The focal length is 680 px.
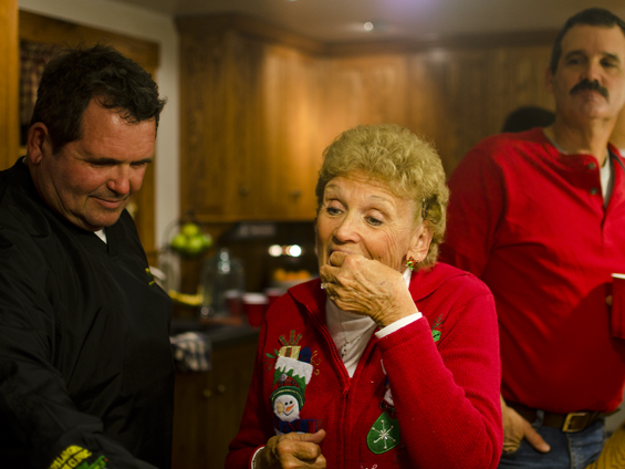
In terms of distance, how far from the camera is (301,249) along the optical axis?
5100 millimetres

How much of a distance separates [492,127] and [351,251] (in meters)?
3.93

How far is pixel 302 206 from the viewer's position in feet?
16.5

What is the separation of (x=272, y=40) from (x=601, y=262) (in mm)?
3485

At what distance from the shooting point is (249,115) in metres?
4.51

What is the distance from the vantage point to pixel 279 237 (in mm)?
5047

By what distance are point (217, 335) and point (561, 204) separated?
6.69 ft

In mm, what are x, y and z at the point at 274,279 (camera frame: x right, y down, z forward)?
(-267, 318, 4852)

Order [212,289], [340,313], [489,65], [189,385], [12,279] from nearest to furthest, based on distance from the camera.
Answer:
[12,279]
[340,313]
[189,385]
[212,289]
[489,65]

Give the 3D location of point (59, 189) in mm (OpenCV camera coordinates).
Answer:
(-424, -75, 1149)

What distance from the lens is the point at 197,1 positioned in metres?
4.04

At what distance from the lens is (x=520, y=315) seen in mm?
1601

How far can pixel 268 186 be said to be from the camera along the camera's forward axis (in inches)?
185

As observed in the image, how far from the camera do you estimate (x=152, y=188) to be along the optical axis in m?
4.25

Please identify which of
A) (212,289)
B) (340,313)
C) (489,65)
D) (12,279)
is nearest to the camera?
(12,279)

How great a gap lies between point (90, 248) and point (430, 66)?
407 centimetres

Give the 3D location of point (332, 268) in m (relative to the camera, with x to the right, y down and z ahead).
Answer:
(0.03, 0.06, 1.12)

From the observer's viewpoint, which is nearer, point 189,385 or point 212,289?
point 189,385

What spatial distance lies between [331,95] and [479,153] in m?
3.59

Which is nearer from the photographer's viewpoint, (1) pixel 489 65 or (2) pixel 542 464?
(2) pixel 542 464

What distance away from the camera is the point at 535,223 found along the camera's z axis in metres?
1.59

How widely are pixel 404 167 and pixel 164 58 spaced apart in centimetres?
347

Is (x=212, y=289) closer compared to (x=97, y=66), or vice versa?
(x=97, y=66)
